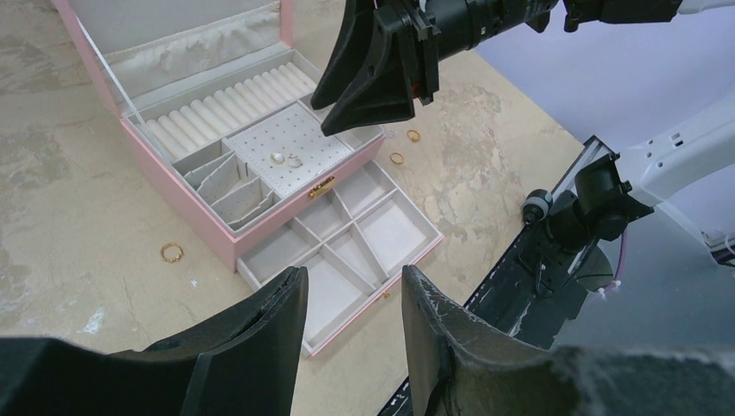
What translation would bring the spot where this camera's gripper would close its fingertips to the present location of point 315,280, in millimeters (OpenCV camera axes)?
(-57, 51, 266)

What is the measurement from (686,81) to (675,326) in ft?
1.283

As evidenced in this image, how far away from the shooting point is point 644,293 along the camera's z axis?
0.569m

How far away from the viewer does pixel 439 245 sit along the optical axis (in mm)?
500

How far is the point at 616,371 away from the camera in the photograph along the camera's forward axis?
1.23 inches

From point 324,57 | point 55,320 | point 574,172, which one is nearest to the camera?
point 55,320

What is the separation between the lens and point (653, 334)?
1.748 feet

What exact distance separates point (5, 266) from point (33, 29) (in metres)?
0.327

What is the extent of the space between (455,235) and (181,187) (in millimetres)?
345

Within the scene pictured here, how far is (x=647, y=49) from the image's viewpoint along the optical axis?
611 mm

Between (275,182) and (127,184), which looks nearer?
(275,182)

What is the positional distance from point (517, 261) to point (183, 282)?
0.422m

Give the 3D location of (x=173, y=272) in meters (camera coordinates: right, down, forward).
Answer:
(-0.204, 0.062, 0.378)

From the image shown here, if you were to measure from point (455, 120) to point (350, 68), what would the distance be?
37.4 cm

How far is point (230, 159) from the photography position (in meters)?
0.378

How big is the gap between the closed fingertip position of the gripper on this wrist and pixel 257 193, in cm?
26.6

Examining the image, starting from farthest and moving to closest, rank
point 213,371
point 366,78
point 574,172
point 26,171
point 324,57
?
point 574,172 → point 324,57 → point 26,171 → point 366,78 → point 213,371

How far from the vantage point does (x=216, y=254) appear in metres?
0.398

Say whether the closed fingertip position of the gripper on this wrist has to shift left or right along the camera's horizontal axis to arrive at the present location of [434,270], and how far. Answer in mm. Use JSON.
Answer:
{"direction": "right", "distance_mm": 87}

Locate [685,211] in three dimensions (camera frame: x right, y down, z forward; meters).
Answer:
(0.591, 0.001, 0.698)

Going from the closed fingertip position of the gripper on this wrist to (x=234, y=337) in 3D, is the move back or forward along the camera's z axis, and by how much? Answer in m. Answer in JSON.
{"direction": "back", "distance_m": 0.073}

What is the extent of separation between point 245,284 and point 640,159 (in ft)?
1.531

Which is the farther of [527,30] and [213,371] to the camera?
[527,30]

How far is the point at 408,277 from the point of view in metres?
0.127

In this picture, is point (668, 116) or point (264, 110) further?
point (668, 116)

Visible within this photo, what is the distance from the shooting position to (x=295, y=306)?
0.395ft

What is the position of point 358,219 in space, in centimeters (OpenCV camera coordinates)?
(-1.8, 1.0, 45.6)
